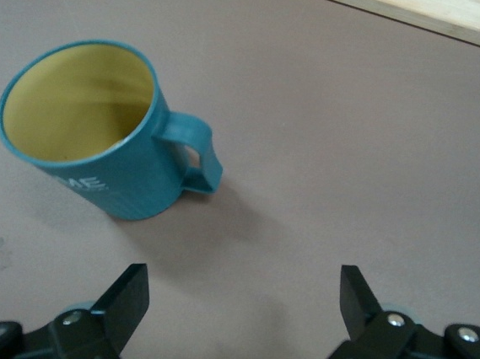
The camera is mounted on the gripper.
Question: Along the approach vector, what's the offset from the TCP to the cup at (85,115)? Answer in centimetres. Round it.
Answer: About 6 cm

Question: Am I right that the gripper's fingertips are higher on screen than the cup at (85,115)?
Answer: No

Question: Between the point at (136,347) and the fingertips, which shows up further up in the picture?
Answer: The fingertips

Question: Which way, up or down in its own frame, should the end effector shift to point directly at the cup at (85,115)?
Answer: Up

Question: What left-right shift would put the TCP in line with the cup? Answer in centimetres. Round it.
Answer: 11 cm left

